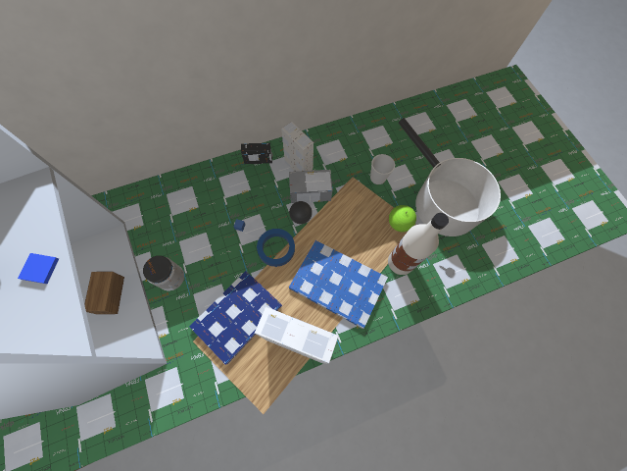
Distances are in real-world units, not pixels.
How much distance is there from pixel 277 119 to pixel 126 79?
0.440 metres

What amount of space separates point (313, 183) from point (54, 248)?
61.4 centimetres

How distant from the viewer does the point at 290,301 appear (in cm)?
90.2

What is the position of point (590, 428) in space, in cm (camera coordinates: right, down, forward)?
(132.9, 92.4, 159.1)

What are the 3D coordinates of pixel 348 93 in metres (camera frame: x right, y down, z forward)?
(0.114, -0.465, 1.089)

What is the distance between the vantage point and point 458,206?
1016 mm

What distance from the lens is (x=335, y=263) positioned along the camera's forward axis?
92.4 cm

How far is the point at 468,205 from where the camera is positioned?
40.10 inches

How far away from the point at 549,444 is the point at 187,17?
217.3cm

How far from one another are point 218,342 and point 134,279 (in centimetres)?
29.8

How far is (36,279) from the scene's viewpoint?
589mm

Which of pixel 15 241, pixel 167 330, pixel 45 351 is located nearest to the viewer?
pixel 45 351

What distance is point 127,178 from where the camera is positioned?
1051mm

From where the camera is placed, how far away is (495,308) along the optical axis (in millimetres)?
1788

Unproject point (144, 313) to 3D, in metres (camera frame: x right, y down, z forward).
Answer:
(-0.445, 0.205, 0.872)

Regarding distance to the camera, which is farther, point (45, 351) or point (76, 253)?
point (76, 253)

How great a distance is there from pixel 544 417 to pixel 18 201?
85.19 inches

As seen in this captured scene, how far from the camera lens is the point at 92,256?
924mm

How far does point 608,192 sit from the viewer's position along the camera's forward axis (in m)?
1.051

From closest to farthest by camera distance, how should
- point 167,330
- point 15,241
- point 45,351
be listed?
point 45,351, point 15,241, point 167,330

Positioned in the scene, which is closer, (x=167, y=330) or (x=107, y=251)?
(x=167, y=330)

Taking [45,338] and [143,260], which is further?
[143,260]

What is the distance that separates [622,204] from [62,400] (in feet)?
5.211
